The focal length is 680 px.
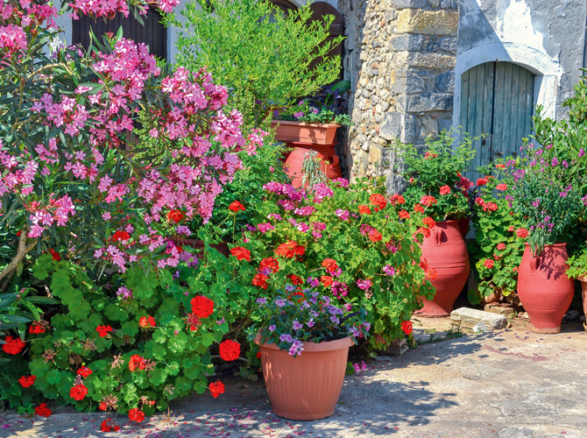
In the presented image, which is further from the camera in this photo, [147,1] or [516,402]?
[516,402]

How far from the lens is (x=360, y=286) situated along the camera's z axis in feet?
15.3

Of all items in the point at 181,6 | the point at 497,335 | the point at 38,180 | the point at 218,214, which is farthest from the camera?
the point at 181,6

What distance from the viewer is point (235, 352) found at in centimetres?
386

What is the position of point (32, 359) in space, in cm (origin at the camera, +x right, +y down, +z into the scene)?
(-145, 78, 379)

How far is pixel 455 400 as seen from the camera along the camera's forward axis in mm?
4215

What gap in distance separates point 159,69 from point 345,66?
4.99 meters

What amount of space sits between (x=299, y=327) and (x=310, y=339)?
12 cm

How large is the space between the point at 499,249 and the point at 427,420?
8.90 feet

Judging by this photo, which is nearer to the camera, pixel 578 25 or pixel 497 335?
pixel 497 335

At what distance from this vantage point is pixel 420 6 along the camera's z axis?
20.4ft

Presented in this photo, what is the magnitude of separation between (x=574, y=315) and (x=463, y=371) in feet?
6.80

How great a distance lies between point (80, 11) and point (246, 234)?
1851 millimetres

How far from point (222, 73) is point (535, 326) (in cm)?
366

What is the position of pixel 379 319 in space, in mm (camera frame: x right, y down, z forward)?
(606, 705, 4773)

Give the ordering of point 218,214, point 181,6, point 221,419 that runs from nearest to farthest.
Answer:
point 221,419 → point 218,214 → point 181,6

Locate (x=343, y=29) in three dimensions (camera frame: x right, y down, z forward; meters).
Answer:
(0.58, -2.20, 7.89)

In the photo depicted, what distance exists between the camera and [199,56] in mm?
6656

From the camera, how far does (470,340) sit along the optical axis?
5.52 meters

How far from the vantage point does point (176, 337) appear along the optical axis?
3742 millimetres

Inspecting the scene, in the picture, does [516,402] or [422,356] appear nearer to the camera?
[516,402]

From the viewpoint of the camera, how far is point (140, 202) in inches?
134

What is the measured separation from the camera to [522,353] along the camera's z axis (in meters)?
5.22
